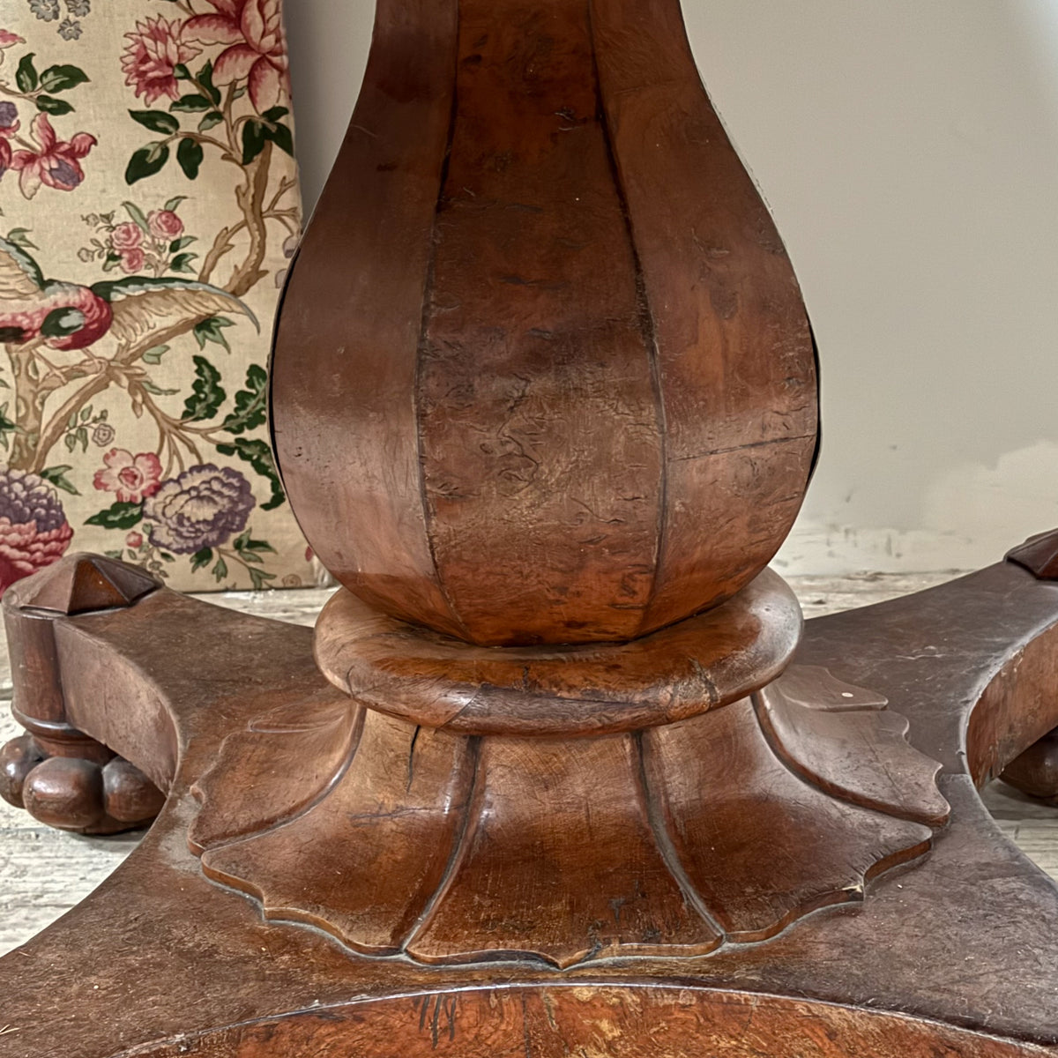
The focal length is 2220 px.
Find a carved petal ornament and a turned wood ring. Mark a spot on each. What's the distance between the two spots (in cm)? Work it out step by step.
Carved petal ornament: at (545, 803), depth: about 104.8 cm
Turned wood ring: at (561, 671), depth: about 102.9 cm
Offset in the image plane: about 6.4 cm
Depth offset = 104.8 - 102.9 = 1.9 cm
Distance = sqrt(offset in the image plane^2 + depth offset^2) = sqrt(6.4^2 + 1.9^2) = 6.7 cm
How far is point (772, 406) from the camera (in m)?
1.021
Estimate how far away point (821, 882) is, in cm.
103.4
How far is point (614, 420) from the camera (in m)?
0.989
